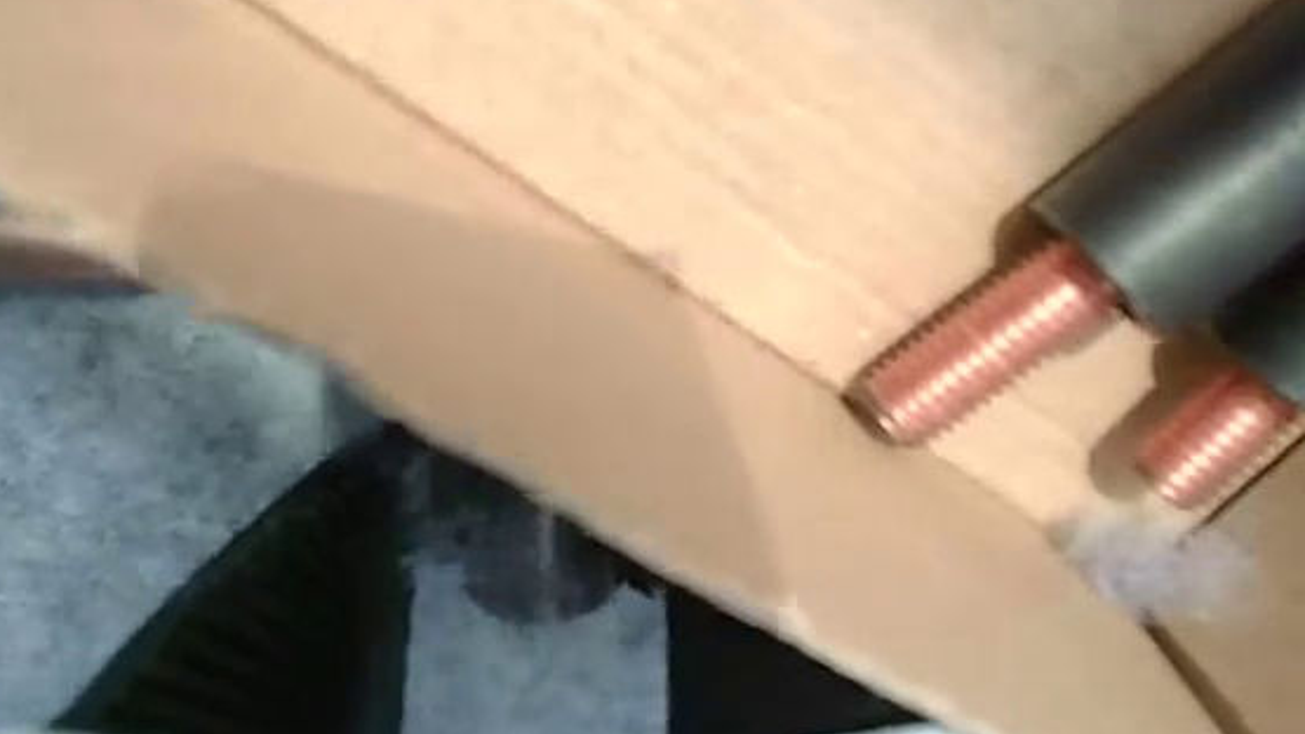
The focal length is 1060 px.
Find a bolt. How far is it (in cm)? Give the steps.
Pixel: (1052, 302)
Endpoints: (865, 417), (1096, 272)
Apparent span = √((1096 − 865)² + (417 − 272)²) = 273 px
Real span ≈ 2.5 cm
Distance = focal length × real span / apparent span = 1060 × 2.5 / 273 = 9.7 cm
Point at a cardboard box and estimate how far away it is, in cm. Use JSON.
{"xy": [377, 29], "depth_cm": 9.5}
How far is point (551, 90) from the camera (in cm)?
9.8
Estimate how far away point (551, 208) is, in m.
0.101
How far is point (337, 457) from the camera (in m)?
0.110
